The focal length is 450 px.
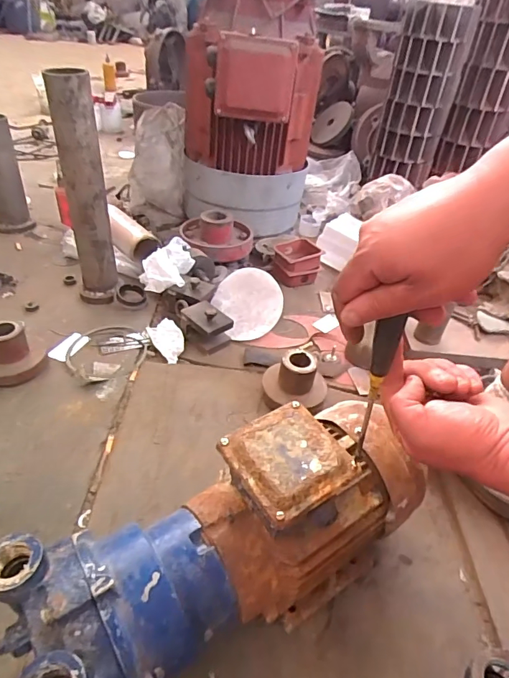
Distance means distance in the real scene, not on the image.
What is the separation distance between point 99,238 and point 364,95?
149.4 cm

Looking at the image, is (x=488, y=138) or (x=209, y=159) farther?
(x=488, y=138)

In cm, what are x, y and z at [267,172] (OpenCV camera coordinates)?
(3.4, -44.8, 121.7)

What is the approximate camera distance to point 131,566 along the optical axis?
16.22 inches

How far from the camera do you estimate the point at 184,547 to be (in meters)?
0.449

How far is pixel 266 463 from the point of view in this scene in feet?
1.429

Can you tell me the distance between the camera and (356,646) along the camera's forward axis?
52.4cm

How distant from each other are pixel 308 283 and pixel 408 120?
2.634 feet

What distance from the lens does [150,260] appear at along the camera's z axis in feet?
3.409

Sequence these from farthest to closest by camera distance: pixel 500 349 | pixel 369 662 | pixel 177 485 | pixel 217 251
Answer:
pixel 217 251, pixel 500 349, pixel 177 485, pixel 369 662

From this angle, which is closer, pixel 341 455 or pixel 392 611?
pixel 341 455

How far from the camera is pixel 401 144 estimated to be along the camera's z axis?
5.202 ft

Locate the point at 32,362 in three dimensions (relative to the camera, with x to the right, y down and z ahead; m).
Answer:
(-0.409, 0.043, 0.830)

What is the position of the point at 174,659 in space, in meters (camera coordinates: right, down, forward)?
(-0.072, 0.287, 0.405)

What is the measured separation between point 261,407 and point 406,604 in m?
0.372

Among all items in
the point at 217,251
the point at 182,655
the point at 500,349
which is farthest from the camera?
the point at 217,251

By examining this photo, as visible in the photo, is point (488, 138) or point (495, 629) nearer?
point (495, 629)

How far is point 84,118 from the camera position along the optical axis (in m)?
0.825

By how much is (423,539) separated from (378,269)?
483mm

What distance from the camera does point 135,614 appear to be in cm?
38.6

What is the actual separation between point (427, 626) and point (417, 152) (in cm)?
150.8

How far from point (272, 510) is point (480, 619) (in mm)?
360

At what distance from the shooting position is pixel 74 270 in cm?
112.7
